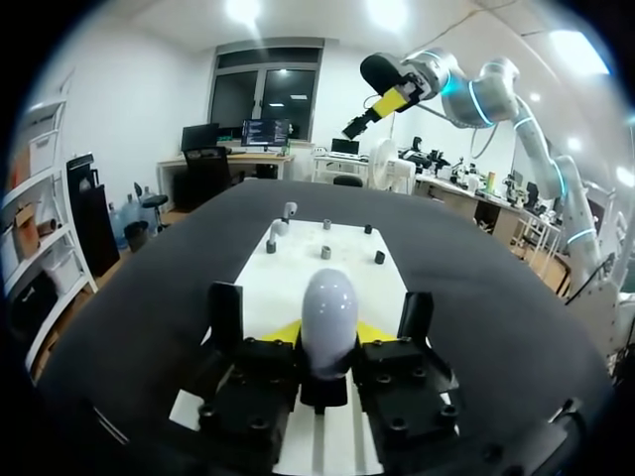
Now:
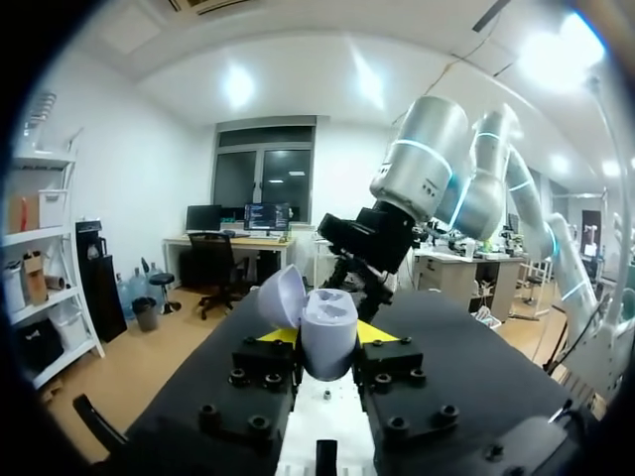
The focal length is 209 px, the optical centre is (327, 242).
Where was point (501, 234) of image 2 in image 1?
[505, 182]
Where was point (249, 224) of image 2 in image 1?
[247, 140]
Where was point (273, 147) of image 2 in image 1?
[276, 66]
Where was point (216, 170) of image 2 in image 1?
[214, 90]
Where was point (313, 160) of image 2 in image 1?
[317, 81]
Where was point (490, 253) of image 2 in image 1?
[492, 196]
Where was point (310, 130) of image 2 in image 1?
[316, 52]
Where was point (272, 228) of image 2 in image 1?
[270, 143]
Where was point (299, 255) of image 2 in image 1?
[296, 171]
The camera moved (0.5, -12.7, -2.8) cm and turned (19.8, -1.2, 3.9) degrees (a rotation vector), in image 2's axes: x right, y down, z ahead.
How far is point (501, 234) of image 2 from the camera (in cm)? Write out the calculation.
Match in image 1: (505, 182)
Lens distortion: too large to triangulate
Depth by eye ≈ 161.2 cm
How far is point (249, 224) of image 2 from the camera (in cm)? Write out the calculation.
Match in image 1: (247, 140)
Lens distortion: too large to triangulate
Depth by eye ≈ 247.0 cm
